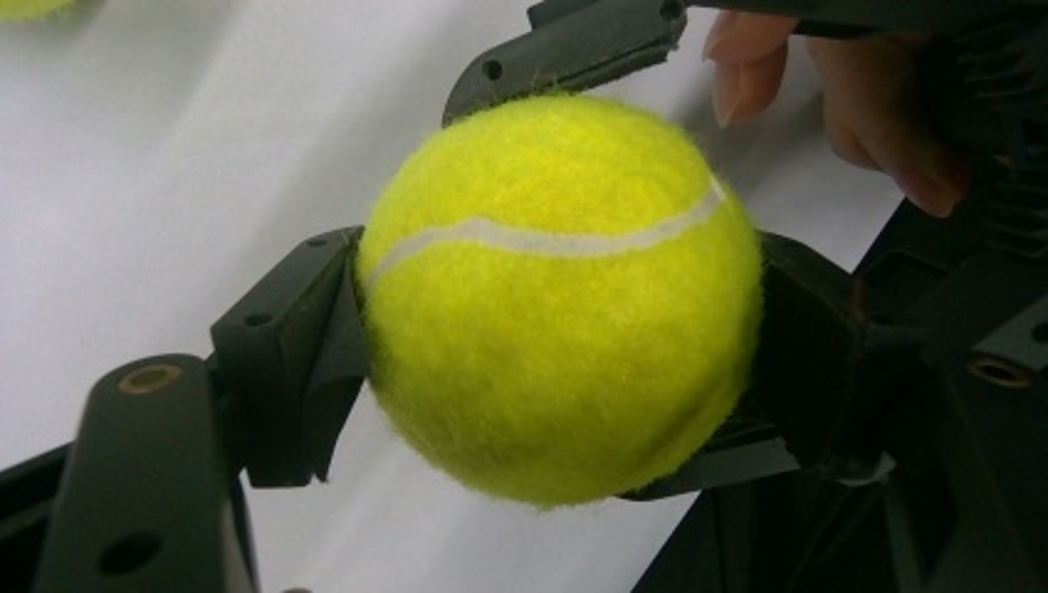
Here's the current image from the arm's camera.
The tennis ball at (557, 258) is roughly 53 mm across.
